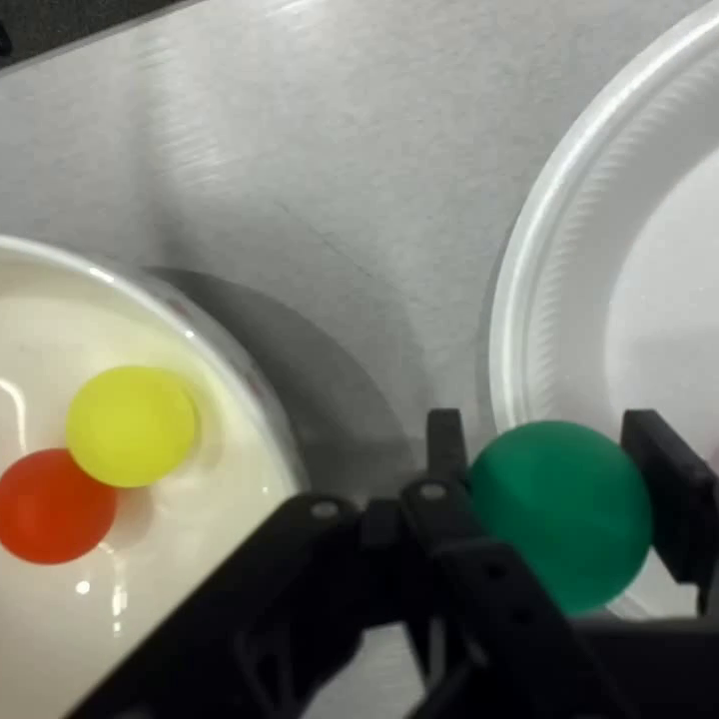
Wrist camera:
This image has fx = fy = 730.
Teleop here, how wide is the yellow ball near <130, 426> so I can set the jaws (mm)? Answer in JSON. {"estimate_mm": 42}
Tell me the distance from the viewpoint to the white plate near <551, 301>. [mm] Answer in JSON. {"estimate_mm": 231}
Depth check: which is nearer the camera, the green ball near <560, 513> or the orange-red ball near <52, 506>? Answer in JSON. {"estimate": "green ball"}
